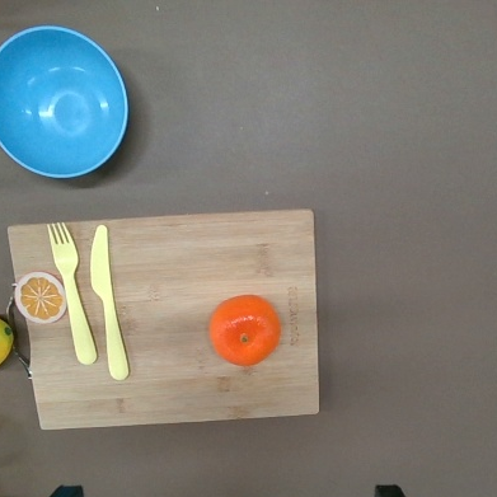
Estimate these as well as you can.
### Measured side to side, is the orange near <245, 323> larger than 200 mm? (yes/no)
no

